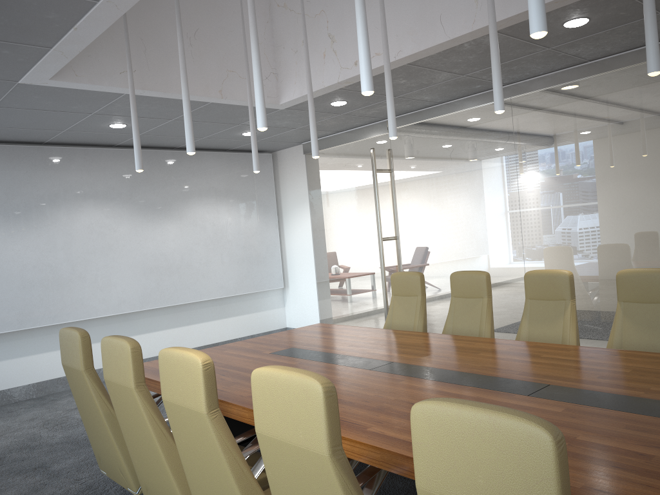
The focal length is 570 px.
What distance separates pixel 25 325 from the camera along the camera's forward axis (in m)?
7.65

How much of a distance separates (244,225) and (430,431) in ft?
28.5

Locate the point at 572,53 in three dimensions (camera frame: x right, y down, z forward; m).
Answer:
(2.48, -1.98, 5.85)

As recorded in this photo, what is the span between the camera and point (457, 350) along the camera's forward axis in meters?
4.44

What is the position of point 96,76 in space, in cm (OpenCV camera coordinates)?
(-222, -163, 544)

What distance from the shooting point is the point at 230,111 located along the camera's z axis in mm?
7054

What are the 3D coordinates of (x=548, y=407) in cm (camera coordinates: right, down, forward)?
(112, 82, 294)

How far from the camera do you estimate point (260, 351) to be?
5.09 metres

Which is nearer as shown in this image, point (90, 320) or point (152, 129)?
point (152, 129)

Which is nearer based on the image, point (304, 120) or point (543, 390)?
point (543, 390)

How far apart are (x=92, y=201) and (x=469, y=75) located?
18.1 feet

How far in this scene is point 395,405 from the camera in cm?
320

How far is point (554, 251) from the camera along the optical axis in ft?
22.1

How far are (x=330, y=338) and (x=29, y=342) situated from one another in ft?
15.8

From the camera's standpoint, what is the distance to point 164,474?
3.19 metres

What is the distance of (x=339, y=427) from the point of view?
195cm

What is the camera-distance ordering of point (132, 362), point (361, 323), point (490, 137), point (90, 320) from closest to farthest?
1. point (132, 362)
2. point (490, 137)
3. point (90, 320)
4. point (361, 323)

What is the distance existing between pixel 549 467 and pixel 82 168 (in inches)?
322

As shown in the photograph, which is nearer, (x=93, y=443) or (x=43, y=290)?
(x=93, y=443)

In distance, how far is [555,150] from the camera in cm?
663

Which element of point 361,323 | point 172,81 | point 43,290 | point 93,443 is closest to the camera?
point 93,443

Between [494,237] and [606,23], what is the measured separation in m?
2.97

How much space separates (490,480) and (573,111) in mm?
5914
